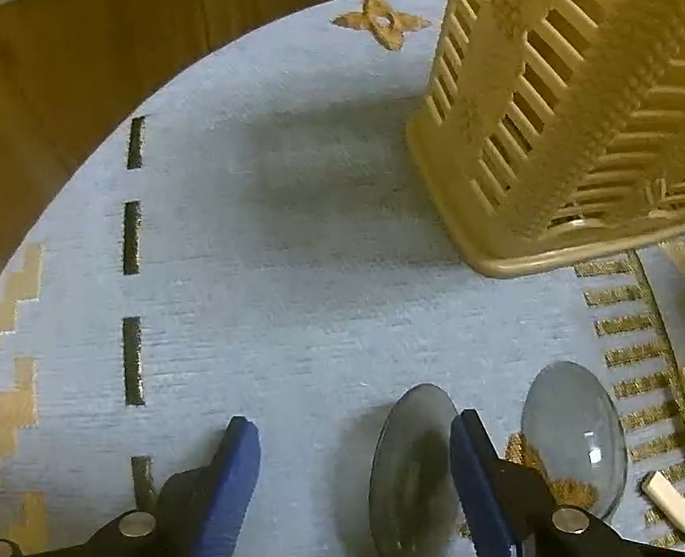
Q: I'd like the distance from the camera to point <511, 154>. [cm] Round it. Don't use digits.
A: twelve centimetres
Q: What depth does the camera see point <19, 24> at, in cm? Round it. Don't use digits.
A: twenty-one centimetres
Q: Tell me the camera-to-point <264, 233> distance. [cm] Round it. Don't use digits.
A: fifteen centimetres
